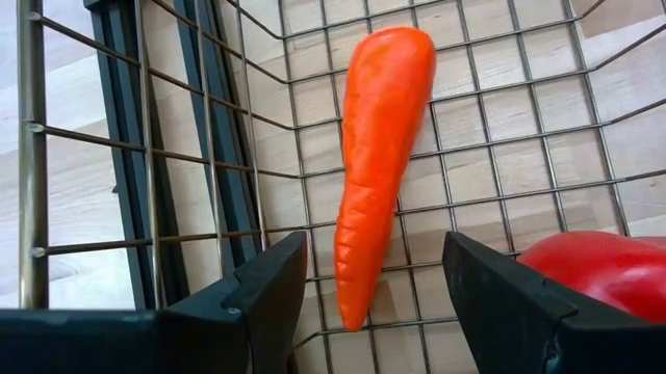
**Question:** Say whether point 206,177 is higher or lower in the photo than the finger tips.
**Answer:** higher

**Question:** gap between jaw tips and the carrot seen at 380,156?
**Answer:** 1.9 inches

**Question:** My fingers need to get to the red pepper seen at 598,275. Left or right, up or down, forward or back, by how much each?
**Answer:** 2.6 inches right, 0.0 inches down, 0.6 inches back

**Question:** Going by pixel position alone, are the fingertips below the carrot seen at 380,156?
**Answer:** yes

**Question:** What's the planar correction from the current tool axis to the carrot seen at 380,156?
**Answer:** 0.3 inches right, 0.8 inches up

